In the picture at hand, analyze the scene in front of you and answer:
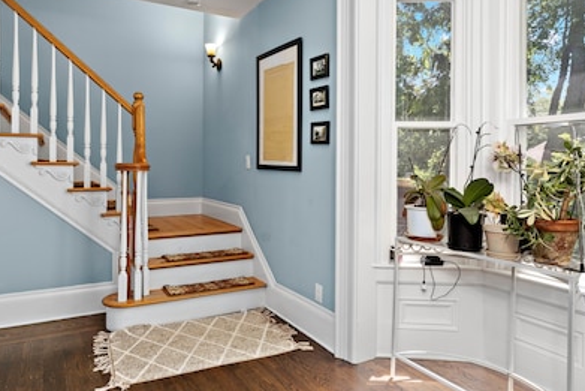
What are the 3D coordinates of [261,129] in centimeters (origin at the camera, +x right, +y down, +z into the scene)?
(-26, -55, 356)

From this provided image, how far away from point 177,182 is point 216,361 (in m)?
2.59

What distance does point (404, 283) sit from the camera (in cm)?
271

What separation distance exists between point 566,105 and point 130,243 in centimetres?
277

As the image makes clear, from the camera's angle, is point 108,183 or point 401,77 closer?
point 401,77

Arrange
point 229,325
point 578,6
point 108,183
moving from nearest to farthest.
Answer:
1. point 578,6
2. point 229,325
3. point 108,183

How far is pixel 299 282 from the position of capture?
3.10 metres

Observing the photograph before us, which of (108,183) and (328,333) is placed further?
(108,183)

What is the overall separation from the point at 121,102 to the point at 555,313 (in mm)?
3103

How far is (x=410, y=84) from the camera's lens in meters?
2.66

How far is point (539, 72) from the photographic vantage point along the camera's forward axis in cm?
236

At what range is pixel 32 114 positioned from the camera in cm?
308

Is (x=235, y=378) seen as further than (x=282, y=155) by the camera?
No

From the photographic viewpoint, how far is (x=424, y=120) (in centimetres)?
266

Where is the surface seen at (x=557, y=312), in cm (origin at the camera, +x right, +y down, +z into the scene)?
(131, 57, 229)

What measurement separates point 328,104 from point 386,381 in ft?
5.32

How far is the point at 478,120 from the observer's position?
256cm

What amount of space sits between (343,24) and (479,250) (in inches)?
57.5

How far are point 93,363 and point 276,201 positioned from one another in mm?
1611

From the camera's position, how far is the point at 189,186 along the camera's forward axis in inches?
191

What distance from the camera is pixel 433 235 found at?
2.29 meters

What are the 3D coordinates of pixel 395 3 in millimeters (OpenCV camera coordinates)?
(623, -1165, 2588)

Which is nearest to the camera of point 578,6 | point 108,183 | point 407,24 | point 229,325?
point 578,6
